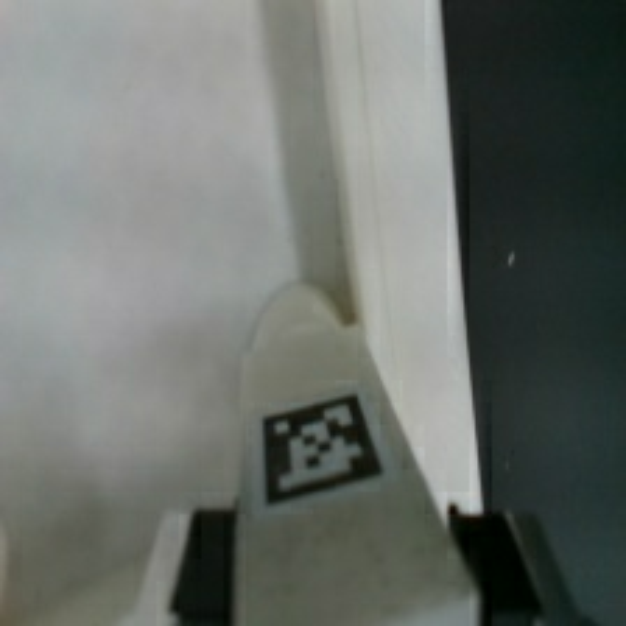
Would point (138,442) be farther from the viewpoint than point (431,224)?
Answer: yep
depth of point (205,43)
In cm, please. Reply in plain English.
Answer: The camera sees point (205,43) at a depth of 12.8 centimetres.
Point (261,143) is less than 20 centimetres from camera, true?
Answer: yep
How far is point (43,102) from where the picture was taken (cm)? Reply in plain English.
Answer: The scene depth at point (43,102) is 12.5 centimetres.
